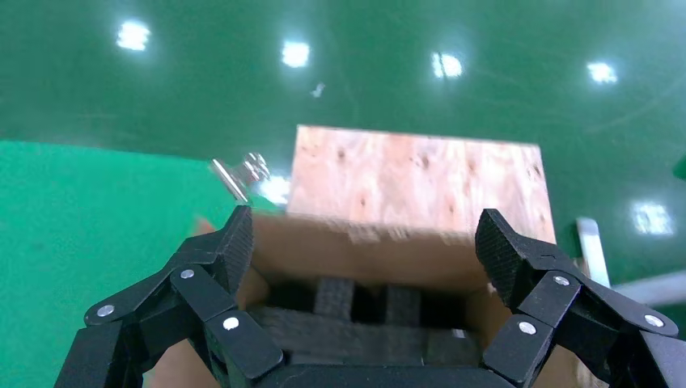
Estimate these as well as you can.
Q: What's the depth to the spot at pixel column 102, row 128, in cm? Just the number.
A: 54.7
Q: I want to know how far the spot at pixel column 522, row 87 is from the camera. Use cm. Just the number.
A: 56.7
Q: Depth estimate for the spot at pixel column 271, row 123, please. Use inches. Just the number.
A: 21.6
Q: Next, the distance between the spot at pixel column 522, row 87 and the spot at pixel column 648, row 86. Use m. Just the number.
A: 0.205
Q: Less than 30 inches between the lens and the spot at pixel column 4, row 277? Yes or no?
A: Yes
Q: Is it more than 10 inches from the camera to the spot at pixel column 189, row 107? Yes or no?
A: Yes
